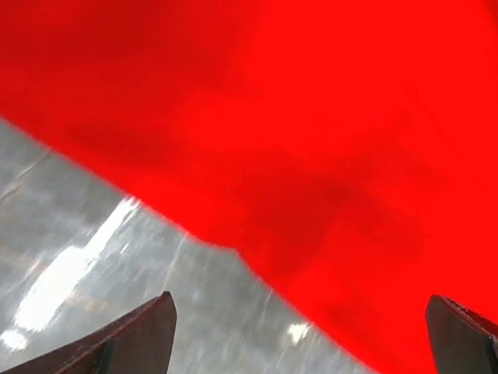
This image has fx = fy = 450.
**Question:** Give me the fingertip distance to the red cloth located at (404, 133). Roughly is fine.
**Answer:** 11 cm

